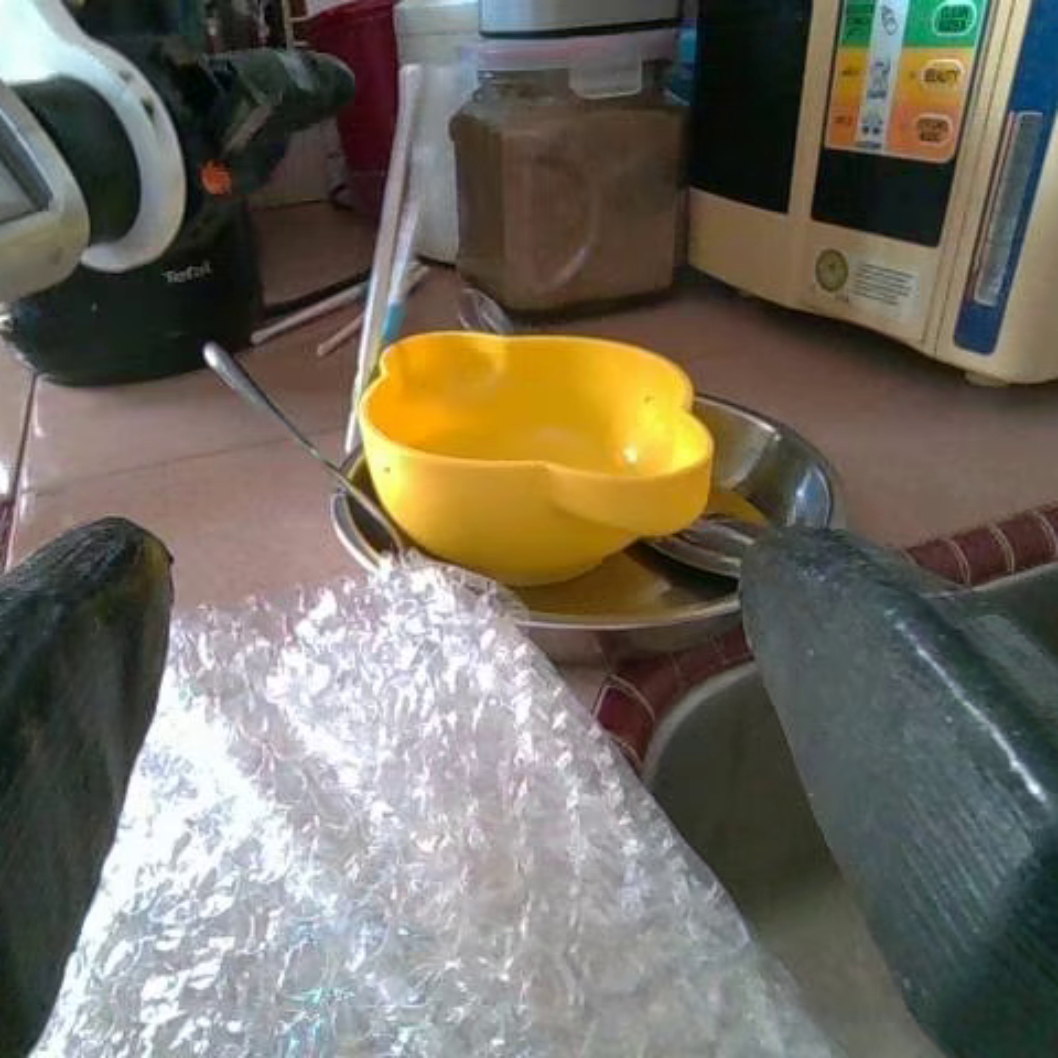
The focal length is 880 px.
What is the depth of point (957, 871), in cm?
6.4
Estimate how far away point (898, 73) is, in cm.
35.3
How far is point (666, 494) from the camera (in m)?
0.234
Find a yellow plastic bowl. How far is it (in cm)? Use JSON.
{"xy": [585, 417], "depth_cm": 32.1}
